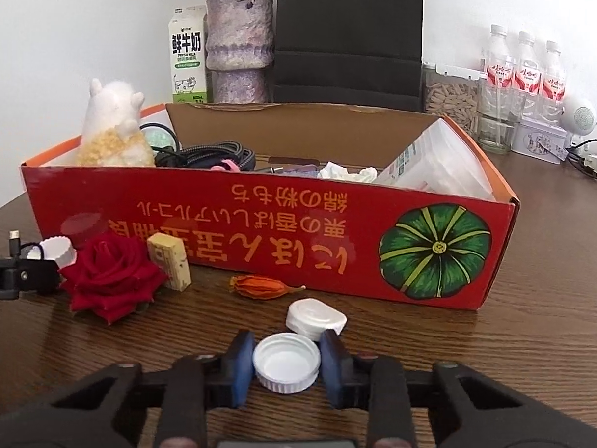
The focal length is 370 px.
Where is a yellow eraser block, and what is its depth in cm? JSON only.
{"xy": [171, 263], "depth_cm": 20.2}
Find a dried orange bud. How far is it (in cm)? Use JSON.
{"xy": [262, 287], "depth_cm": 20.2}
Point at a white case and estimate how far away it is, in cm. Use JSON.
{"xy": [316, 317], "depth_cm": 17.6}
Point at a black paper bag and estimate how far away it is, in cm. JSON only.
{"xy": [348, 27], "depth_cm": 52.3}
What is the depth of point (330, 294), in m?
0.210
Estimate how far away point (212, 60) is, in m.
0.606
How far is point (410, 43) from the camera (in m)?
0.502
